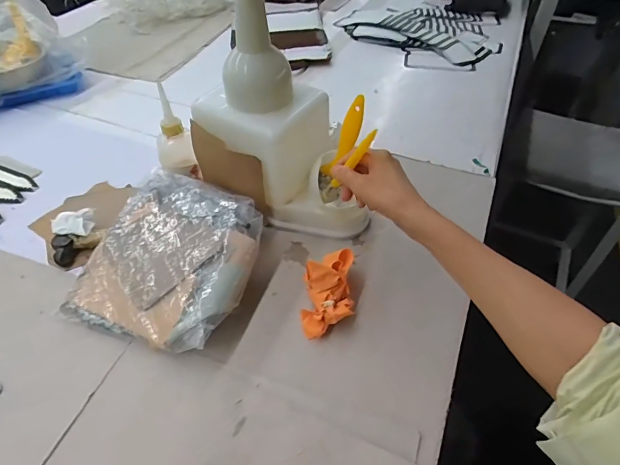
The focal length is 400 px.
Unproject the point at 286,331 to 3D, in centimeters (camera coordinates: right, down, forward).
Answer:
(-2.8, 11.7, 47.4)

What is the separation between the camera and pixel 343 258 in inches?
19.99

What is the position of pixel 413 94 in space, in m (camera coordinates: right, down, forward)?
(0.223, -0.299, 0.865)

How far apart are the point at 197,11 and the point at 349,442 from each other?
4.320ft

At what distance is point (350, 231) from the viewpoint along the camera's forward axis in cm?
57.4

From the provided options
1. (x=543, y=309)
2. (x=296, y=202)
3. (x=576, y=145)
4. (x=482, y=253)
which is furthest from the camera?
(x=576, y=145)

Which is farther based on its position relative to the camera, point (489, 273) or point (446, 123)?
point (446, 123)

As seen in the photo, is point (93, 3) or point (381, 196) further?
point (93, 3)

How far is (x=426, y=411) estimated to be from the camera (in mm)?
406

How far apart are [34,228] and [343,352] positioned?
1.616 ft

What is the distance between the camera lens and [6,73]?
815mm

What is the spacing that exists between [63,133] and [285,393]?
676mm

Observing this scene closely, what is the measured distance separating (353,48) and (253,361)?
870 millimetres

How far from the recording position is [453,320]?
0.466 metres

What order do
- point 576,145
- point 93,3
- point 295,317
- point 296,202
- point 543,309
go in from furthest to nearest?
point 93,3
point 576,145
point 296,202
point 295,317
point 543,309

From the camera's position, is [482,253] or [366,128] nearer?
[482,253]

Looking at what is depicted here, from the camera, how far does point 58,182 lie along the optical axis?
0.670m

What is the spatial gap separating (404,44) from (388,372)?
897mm

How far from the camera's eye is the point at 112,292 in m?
0.478

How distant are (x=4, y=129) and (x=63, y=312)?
51.5cm

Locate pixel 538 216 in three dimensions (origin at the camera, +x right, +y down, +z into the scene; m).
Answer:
(0.789, -0.054, 1.381)

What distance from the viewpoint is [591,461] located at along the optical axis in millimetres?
281

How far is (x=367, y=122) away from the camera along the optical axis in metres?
0.829
